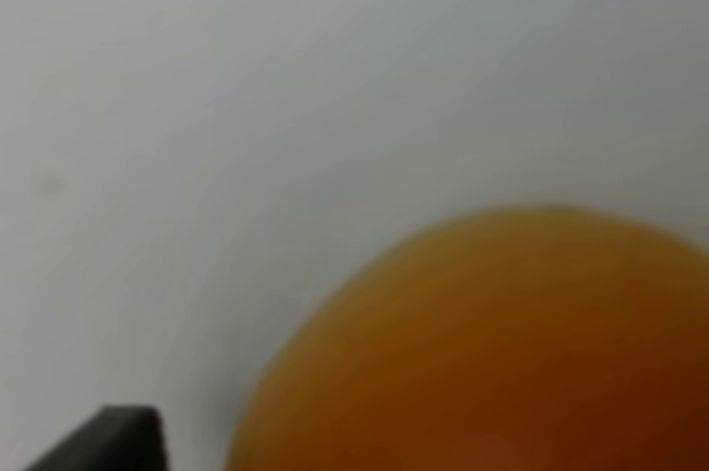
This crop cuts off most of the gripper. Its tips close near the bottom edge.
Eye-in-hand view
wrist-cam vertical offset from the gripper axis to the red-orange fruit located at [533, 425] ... 2.1 cm up.
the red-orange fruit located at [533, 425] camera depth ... 9.0 cm.
